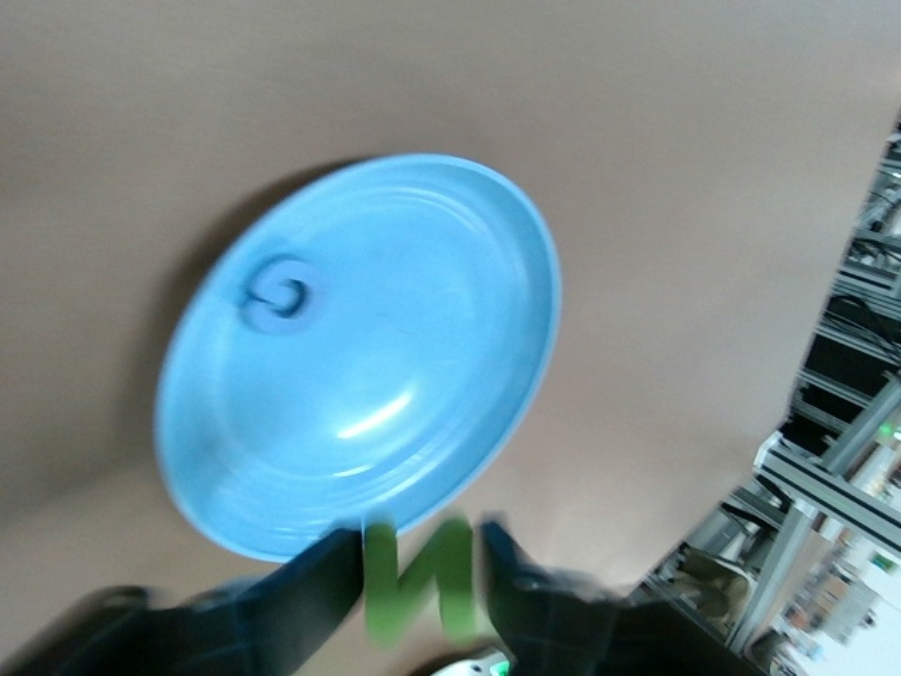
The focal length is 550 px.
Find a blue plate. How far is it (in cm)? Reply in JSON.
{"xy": [358, 358], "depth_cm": 25.1}
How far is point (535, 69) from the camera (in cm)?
24.5
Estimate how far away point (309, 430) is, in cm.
25.1
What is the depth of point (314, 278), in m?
0.213
